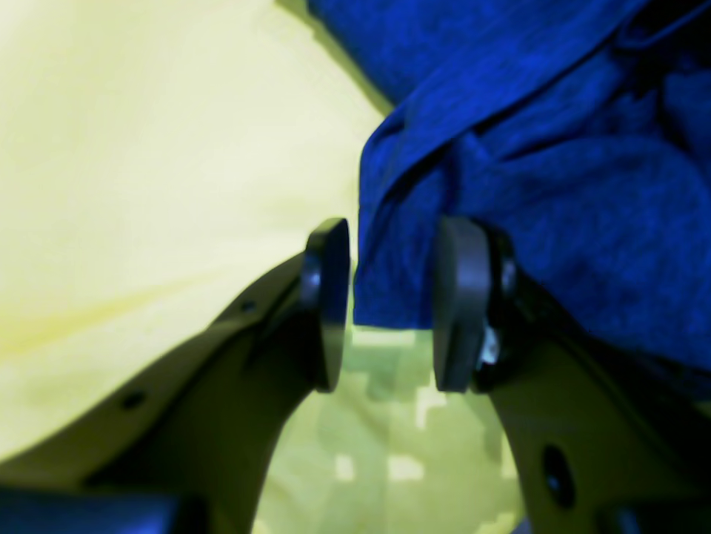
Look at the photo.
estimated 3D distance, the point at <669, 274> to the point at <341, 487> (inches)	5.7
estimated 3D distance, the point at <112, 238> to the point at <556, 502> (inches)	6.0
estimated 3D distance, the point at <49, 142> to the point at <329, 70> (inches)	3.8
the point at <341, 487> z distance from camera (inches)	6.0
